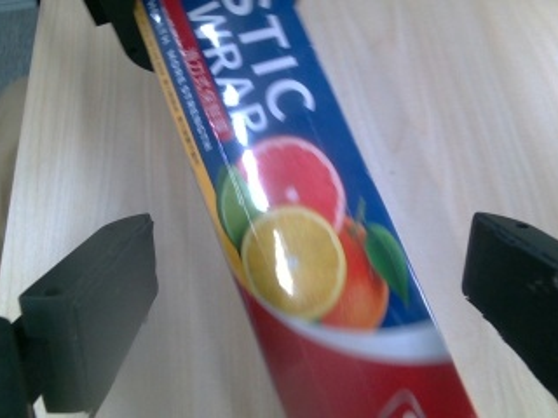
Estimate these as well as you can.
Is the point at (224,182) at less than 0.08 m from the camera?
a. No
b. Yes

a

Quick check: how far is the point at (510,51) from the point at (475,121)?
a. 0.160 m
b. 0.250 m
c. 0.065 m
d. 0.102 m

c

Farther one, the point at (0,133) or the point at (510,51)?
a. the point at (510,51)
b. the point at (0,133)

b

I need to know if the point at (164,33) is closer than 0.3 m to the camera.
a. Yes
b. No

a

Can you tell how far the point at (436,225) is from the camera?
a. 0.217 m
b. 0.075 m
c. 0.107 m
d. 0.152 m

a

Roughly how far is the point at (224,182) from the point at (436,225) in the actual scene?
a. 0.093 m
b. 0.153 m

b

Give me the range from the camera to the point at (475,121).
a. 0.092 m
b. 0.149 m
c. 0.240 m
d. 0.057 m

c

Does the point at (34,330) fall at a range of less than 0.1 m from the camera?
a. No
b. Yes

b

